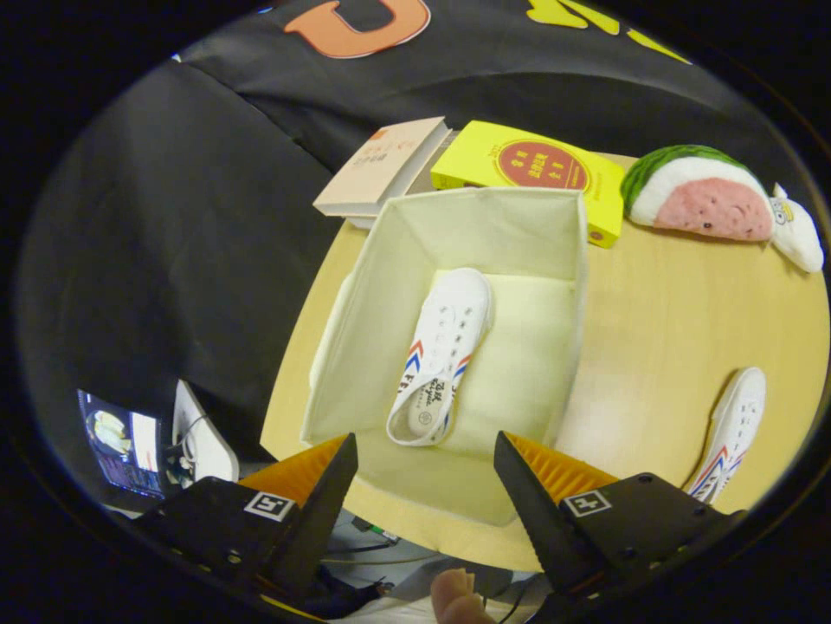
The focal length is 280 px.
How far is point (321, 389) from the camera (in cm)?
21.8
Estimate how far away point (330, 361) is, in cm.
22.7
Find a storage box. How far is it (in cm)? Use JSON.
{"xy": [499, 230], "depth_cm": 25.8}
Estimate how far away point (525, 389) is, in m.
0.283
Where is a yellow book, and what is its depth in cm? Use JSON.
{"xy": [495, 157], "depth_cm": 32.5}
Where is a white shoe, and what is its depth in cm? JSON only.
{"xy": [456, 310], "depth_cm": 31.0}
